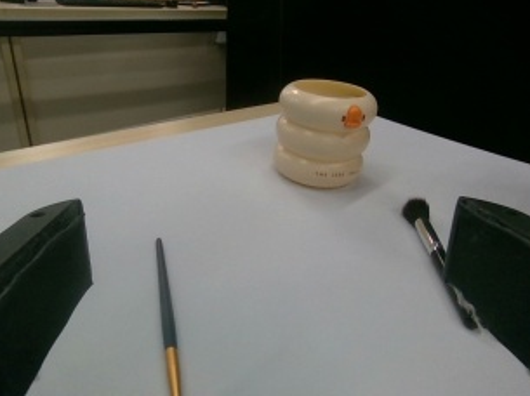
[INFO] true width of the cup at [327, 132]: 95 mm.
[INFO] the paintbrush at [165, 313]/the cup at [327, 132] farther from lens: The cup.
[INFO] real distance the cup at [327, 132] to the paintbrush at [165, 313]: 238 mm.
